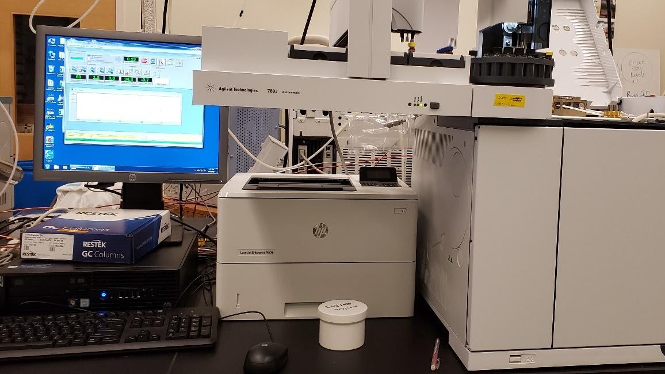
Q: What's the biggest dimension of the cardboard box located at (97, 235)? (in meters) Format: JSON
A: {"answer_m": 0.29}
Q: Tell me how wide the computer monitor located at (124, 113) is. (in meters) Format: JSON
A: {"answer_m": 0.39}
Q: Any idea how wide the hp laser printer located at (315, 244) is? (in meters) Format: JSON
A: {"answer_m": 0.38}
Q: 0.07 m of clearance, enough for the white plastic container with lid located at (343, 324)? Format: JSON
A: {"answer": false}
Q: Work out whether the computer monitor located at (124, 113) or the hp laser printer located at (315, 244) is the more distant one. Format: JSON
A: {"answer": "computer monitor"}
